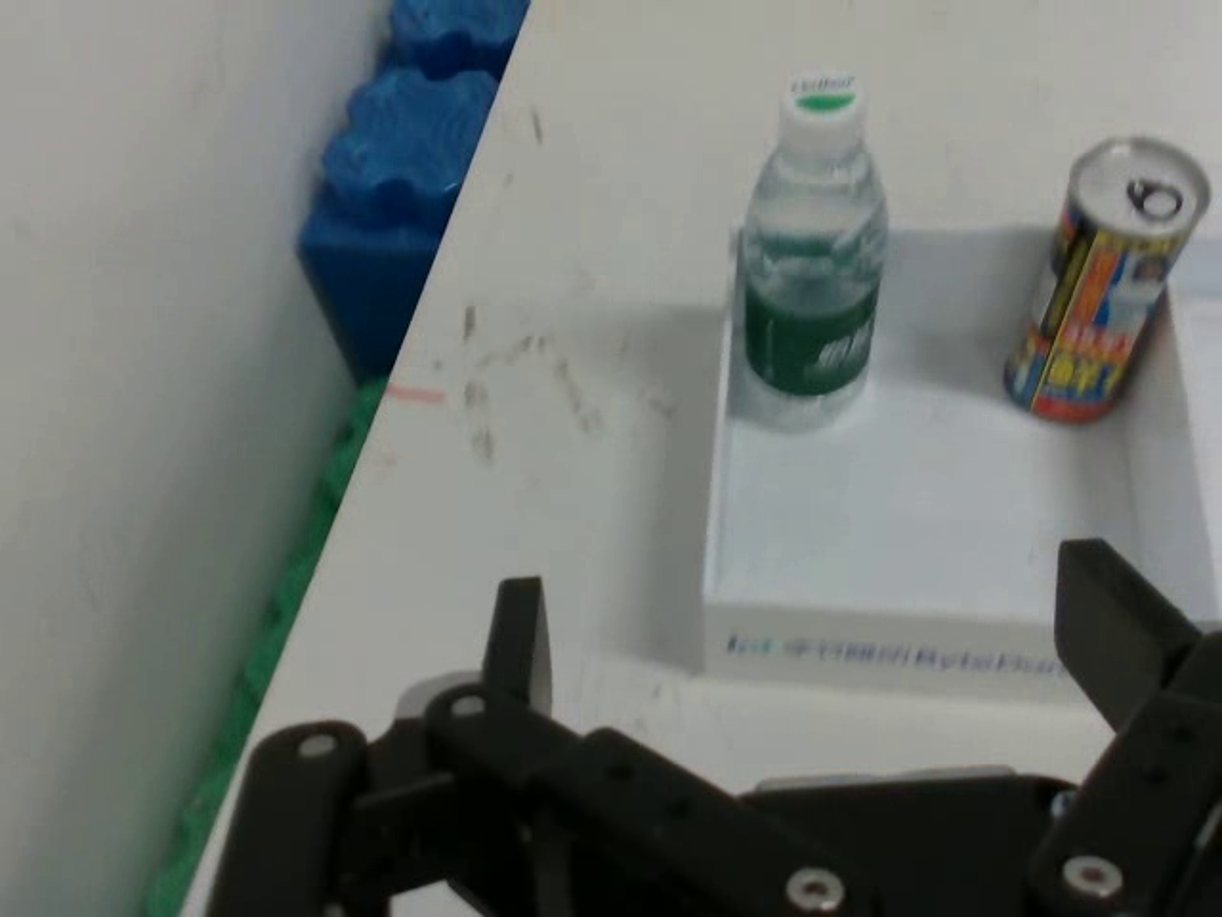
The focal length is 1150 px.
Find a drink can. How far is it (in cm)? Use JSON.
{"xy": [1108, 277], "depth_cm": 47.4}
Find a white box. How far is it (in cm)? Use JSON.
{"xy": [917, 518], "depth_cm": 53.8}
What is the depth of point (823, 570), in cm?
52.7
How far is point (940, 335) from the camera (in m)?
0.591
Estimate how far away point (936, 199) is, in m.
0.650
